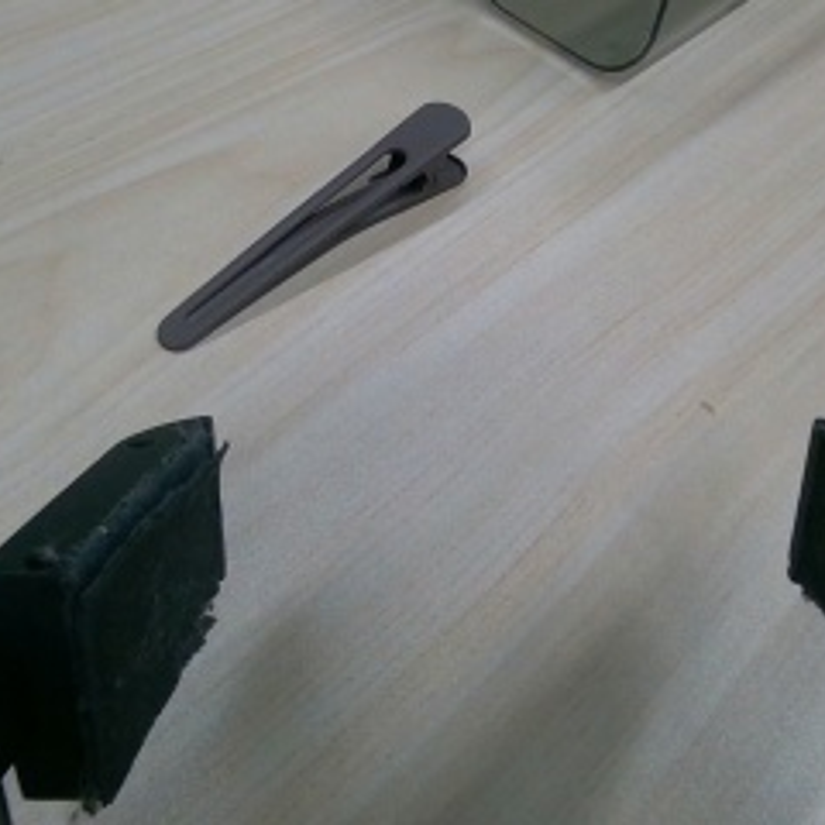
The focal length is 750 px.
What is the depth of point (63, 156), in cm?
16.8
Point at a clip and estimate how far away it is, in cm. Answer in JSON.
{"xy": [321, 221], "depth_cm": 15.5}
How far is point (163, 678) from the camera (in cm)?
7.9
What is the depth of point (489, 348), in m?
0.149
